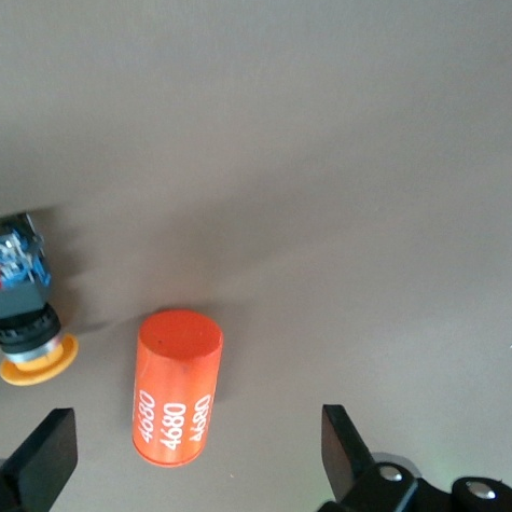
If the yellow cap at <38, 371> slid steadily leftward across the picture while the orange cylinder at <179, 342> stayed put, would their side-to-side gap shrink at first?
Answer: No.
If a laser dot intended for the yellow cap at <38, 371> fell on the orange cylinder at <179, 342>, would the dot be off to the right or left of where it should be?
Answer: Right.
